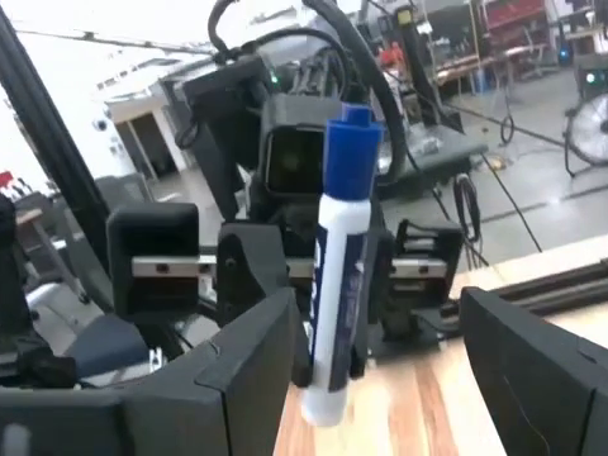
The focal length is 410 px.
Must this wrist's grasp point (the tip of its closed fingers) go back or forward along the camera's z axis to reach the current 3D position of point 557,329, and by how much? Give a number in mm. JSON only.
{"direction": "back", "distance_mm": 34}

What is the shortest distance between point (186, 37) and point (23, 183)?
210.9cm

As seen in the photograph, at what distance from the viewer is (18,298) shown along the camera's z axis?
2.404 feet

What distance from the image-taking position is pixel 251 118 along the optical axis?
0.873 ft

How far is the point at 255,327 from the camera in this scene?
82 millimetres

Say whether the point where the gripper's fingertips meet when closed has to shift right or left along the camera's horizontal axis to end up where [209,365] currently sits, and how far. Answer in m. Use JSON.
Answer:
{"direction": "left", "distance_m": 0.035}

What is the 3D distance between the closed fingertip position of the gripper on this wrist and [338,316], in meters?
0.038

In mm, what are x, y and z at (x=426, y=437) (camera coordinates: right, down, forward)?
(138, 237, 451)

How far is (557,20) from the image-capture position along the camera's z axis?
391.0cm

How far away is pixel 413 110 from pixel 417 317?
101.3 centimetres

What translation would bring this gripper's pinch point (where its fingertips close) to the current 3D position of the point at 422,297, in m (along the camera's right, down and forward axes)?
(0.053, 0.023, 0.137)

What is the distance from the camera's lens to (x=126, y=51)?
4020 mm

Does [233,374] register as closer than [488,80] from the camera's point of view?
Yes

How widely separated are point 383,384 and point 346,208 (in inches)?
19.13

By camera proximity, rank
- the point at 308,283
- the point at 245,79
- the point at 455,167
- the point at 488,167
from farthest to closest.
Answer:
the point at 488,167, the point at 455,167, the point at 245,79, the point at 308,283

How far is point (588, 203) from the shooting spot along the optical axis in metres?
2.549

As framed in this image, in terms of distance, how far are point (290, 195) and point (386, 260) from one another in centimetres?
6.4

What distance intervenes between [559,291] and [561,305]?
3.3 cm

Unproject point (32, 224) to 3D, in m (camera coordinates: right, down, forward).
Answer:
(-2.321, -0.026, 3.707)

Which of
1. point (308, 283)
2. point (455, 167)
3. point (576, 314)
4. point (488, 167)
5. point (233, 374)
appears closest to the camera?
point (233, 374)

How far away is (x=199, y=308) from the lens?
22.3 cm

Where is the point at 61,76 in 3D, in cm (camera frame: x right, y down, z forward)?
(-216.5, -135.6, 385.8)

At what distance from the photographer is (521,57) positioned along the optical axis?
4146mm

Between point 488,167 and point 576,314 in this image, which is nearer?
point 576,314

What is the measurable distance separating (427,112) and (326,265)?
55.45 inches

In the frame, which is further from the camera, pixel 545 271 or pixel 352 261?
pixel 545 271

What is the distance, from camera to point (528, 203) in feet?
9.297
